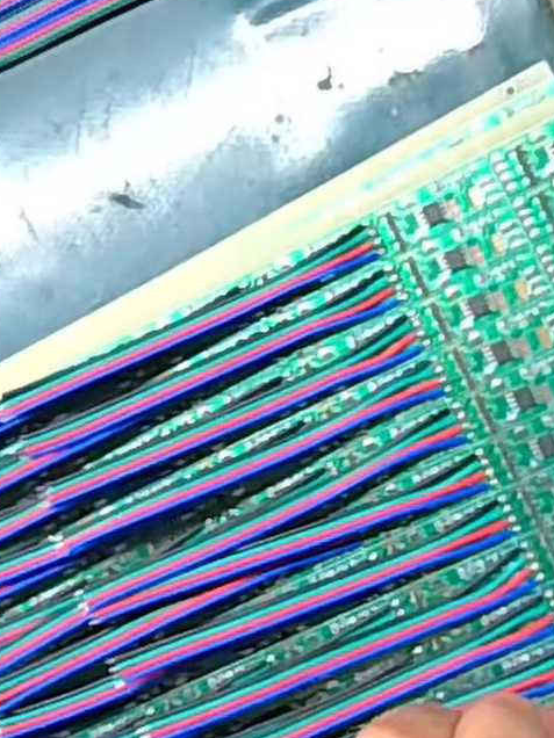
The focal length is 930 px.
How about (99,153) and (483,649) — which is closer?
(483,649)

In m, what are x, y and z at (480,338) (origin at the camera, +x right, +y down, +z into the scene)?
(0.047, -0.006, 0.221)

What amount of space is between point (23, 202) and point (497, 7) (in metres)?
0.128

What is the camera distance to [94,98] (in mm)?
246

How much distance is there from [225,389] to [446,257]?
0.060 meters

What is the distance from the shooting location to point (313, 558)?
0.220 m

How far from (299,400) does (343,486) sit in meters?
0.023

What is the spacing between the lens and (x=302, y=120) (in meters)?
0.242

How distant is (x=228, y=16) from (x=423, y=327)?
0.096 meters

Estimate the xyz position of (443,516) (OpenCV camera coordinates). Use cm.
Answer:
(3.8, 3.5, 21.8)

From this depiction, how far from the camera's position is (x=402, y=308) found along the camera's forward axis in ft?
0.733

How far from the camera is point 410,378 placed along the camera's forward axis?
222 millimetres

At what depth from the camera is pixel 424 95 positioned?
24.1 centimetres

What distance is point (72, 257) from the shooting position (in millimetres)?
243

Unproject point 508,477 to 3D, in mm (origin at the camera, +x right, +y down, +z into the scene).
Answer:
(53, 26, 218)

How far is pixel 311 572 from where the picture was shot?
21.9 cm

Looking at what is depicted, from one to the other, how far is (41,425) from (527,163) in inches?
5.09

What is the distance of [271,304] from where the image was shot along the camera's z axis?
0.741 ft

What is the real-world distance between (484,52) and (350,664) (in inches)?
5.99
